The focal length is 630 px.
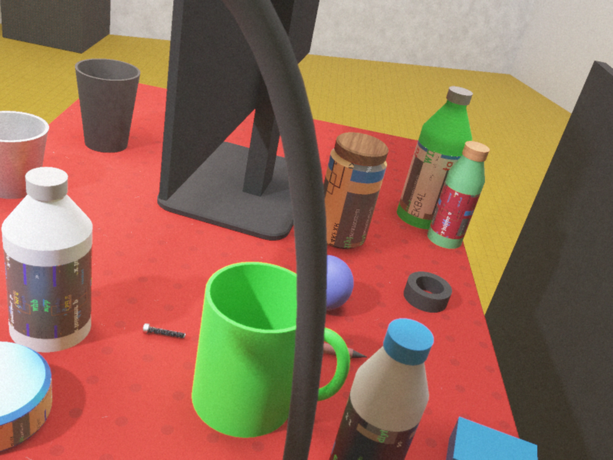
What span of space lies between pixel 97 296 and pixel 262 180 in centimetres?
27.6

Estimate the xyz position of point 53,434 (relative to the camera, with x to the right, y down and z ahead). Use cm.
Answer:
(-18.9, 15.2, 46.7)

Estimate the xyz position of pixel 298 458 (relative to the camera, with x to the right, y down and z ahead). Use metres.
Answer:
(-0.004, 0.118, 0.323)

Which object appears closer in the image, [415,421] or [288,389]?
[415,421]

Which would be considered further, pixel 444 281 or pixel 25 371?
pixel 444 281

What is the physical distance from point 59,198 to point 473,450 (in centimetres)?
37.9

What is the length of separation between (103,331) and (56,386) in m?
0.07

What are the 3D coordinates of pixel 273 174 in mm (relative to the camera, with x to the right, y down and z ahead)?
(-46, -78, 877)

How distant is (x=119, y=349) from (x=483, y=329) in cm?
37.8

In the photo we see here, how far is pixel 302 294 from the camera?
26.8cm

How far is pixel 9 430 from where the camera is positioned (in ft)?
1.43

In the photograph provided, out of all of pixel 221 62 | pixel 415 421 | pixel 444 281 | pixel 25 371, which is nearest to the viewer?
pixel 415 421

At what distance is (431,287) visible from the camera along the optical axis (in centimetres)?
71.7

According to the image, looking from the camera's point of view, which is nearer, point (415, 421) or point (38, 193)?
point (415, 421)

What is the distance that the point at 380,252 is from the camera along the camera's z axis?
773 millimetres

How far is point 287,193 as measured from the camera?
0.84 meters

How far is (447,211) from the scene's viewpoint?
0.79 metres

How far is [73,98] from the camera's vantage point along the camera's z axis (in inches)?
107.57

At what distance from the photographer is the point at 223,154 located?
90.0 centimetres

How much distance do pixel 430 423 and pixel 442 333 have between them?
132mm

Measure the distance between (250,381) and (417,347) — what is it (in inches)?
5.50

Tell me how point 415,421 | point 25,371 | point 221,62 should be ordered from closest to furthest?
point 415,421, point 25,371, point 221,62

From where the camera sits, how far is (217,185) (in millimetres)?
818
